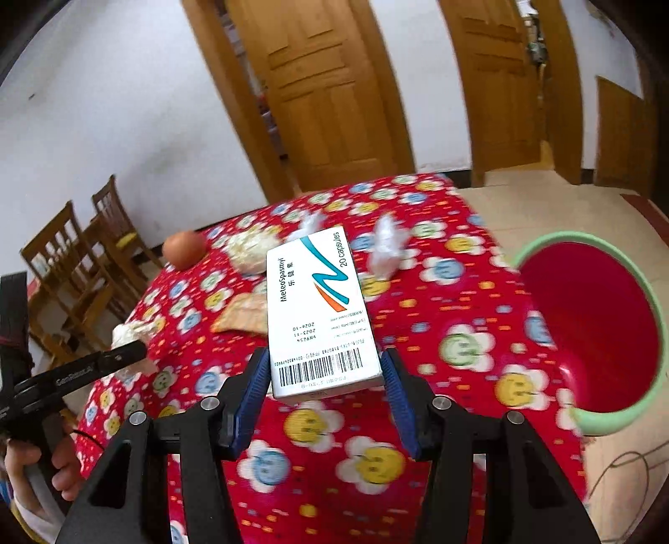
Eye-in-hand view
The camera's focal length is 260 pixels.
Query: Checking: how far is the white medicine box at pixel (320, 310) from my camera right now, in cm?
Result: 11.8 centimeters
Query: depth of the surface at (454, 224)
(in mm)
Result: 272 millimeters
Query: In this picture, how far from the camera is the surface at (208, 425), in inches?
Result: 2.5 inches
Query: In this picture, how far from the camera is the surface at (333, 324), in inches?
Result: 4.4 inches
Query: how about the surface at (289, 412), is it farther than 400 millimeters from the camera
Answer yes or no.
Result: no
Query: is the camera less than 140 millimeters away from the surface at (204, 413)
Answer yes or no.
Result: yes
